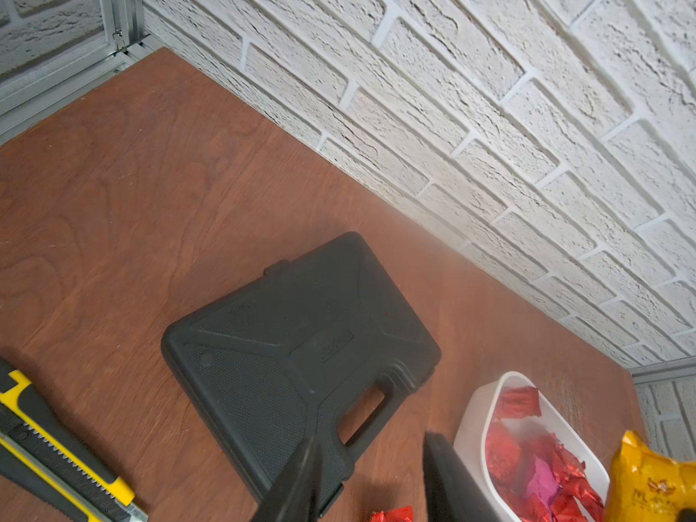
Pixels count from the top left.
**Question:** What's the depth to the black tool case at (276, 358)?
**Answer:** It's about 10.5 inches away.

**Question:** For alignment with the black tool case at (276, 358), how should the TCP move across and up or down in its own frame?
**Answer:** Move the gripper 3.5 inches left and 3.7 inches down.

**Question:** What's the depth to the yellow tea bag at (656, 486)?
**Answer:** It's about 10.7 inches away.

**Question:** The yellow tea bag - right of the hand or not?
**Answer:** Yes

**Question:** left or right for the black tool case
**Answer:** Going by the photo, left.

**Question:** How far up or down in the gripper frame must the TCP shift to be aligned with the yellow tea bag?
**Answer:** Estimate: 7.7 inches down.

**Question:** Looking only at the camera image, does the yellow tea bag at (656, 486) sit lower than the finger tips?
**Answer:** Yes.

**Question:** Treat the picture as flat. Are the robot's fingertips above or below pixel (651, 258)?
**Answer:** In the picture, the robot's fingertips are below pixel (651, 258).

